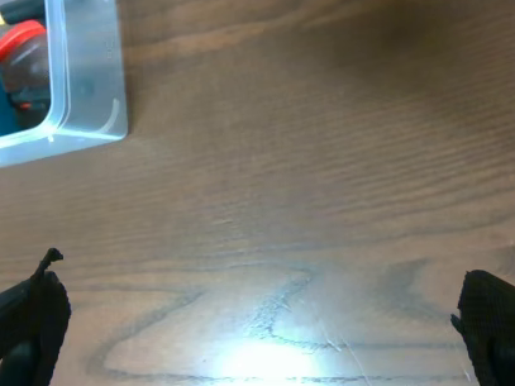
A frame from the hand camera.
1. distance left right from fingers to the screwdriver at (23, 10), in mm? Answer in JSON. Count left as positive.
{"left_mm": 200}
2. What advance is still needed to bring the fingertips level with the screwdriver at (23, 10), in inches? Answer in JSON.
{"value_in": 11.3}
